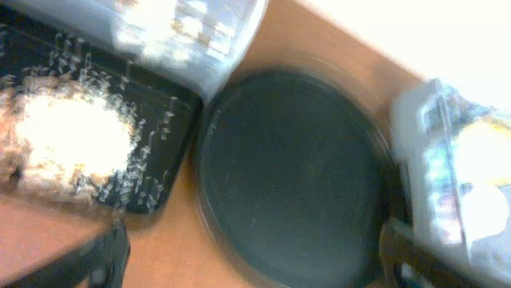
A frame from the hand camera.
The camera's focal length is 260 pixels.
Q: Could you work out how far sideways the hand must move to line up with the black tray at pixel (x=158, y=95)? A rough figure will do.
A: Just about 125 mm to the left.
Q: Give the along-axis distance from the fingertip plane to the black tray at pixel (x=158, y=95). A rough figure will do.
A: Approx. 253 mm.
